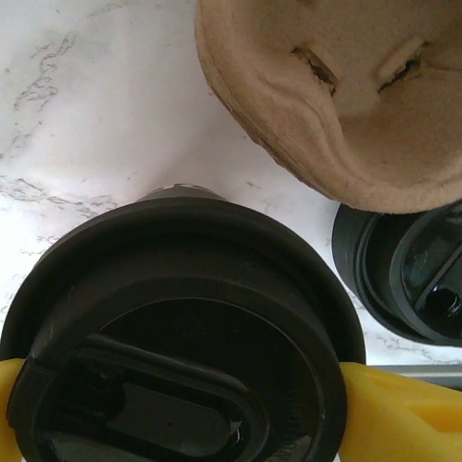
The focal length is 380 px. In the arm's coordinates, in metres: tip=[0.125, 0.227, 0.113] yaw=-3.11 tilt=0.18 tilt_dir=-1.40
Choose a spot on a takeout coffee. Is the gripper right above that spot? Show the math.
Takeout coffee: pixel (184, 327)
Where the gripper would land: (180, 378)
Offset right in the image: about 0.002 m
Offset up in the image: about 0.023 m
Image right, in the arm's axes = (cos(yaw), sin(yaw)) = (cos(-3.11), sin(-3.11)) = (-1.000, -0.032)
Image up, in the arm's axes = (-sin(yaw), cos(yaw)) = (0.032, -1.000)
Move = offset right * image right + offset up * image up = 0.002 * (-1.000, -0.032) + 0.023 * (0.032, -1.000) = (-0.001, -0.023) m
Target = tip + move = (0.125, 0.227) + (-0.001, -0.023) = (0.124, 0.204) m
Distance to move = sqrt((-0.001)^2 + (-0.023)^2) = 0.023 m
Lined up (within 0.02 m)? 0.023 >= 0.02, so no
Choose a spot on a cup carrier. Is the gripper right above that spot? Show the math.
Cup carrier: pixel (352, 96)
Where the gripper would land: (180, 378)
Offset right in the image: about 0.062 m
Offset up in the image: about 0.071 m
Image right, in the arm's axes = (cos(yaw), sin(yaw)) = (cos(-3.11), sin(-3.11)) = (-1.000, -0.032)
Image up, in the arm's axes = (-sin(yaw), cos(yaw)) = (0.032, -1.000)
Move = offset right * image right + offset up * image up = 0.062 * (-1.000, -0.032) + 0.071 * (0.032, -1.000) = (-0.060, -0.073) m
Target = tip + move = (0.125, 0.227) + (-0.060, -0.073) = (0.065, 0.154) m
Distance to move = sqrt((-0.060)^2 + (-0.073)^2) = 0.094 m
Lined up (within 0.02 m)? 0.094 >= 0.02, so no
